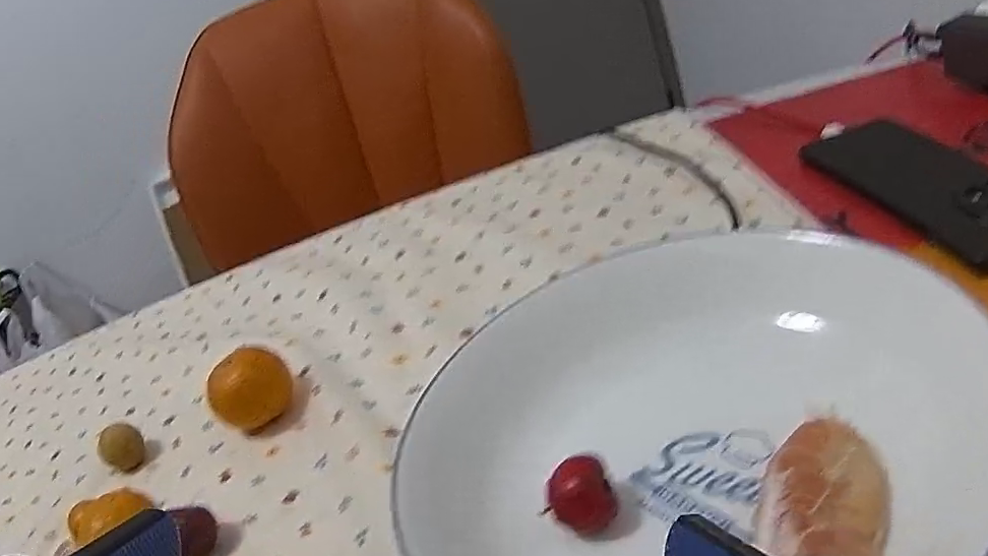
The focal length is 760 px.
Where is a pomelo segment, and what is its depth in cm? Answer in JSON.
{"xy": [823, 492], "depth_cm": 19.7}
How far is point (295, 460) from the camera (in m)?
0.35
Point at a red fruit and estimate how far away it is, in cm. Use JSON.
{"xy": [581, 490], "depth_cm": 23.4}
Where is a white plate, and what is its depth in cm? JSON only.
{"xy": [601, 316], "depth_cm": 30.7}
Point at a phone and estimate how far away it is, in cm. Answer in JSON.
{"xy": [936, 195], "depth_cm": 31.7}
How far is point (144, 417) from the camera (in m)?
0.43
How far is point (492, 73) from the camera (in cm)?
87.7
